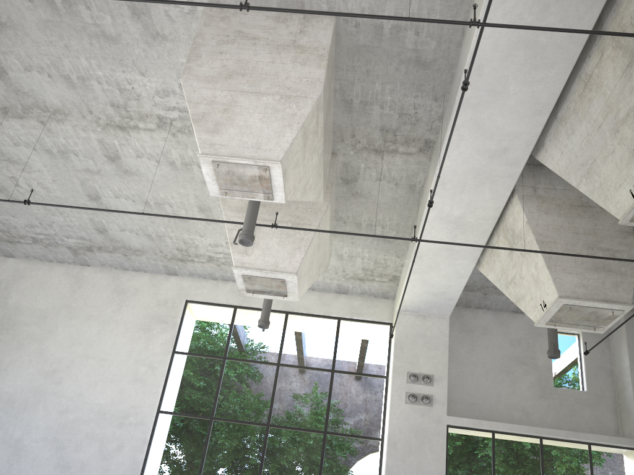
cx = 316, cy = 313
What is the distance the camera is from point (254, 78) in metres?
7.31

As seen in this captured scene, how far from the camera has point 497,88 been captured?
25.5ft

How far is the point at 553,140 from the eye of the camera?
8.42m

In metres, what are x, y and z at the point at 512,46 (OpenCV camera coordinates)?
(2.56, -3.51, 7.13)

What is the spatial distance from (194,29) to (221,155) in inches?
119

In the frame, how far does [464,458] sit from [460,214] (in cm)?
2401

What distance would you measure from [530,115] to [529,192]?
193 centimetres

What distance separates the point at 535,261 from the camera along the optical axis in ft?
31.0

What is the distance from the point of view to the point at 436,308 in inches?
557

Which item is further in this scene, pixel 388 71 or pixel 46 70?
pixel 46 70

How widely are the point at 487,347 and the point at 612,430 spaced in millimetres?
3670

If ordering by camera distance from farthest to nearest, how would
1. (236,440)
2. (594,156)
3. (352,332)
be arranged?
(352,332) → (236,440) → (594,156)

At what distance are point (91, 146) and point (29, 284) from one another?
6.58 m

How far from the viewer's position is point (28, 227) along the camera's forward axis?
1456cm

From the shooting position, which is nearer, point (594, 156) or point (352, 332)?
point (594, 156)

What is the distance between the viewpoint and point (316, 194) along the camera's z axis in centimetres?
880

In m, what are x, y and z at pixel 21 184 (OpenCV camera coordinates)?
(-6.95, -3.02, 12.79)

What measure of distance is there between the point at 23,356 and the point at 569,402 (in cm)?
1473

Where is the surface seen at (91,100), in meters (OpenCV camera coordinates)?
(-4.16, -3.93, 10.04)

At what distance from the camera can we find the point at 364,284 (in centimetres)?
1502

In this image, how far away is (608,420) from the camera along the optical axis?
46.1ft

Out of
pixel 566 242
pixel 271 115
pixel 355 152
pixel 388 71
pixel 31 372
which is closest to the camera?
pixel 271 115
